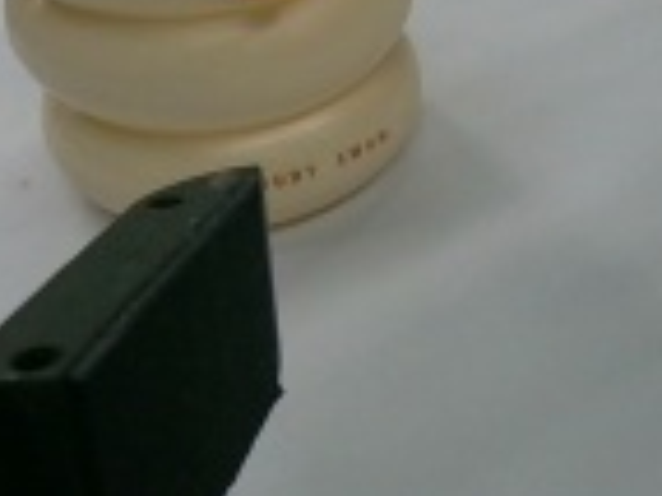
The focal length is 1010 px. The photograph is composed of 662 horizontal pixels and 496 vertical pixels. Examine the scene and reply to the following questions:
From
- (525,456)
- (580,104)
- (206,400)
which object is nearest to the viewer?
(206,400)

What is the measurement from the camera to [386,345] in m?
0.24

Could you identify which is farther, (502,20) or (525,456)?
(502,20)

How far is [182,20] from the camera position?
0.24 meters

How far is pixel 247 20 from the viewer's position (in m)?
0.23

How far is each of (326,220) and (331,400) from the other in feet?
0.20

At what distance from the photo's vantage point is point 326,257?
26.8 cm

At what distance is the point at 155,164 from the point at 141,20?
0.04 metres

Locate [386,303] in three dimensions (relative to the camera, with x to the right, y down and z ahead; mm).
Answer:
(14, 14, 253)

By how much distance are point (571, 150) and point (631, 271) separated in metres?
0.05

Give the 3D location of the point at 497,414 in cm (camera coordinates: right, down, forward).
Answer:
(3.7, 3.7, 22.4)

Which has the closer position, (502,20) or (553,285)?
(553,285)

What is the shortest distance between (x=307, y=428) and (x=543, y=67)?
0.16 metres

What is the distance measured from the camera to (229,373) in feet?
0.32

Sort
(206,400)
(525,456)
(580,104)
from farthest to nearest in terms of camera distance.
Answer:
1. (580,104)
2. (525,456)
3. (206,400)

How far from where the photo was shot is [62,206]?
297 mm

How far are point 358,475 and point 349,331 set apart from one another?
41 millimetres

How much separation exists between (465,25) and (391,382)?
162 millimetres

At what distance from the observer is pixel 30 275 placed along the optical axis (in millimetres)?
277

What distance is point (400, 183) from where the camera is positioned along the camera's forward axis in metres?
0.29

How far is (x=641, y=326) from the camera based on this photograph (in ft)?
0.78

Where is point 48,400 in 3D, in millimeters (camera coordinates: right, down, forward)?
(-18, 10, 74)

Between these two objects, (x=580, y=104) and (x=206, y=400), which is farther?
(x=580, y=104)
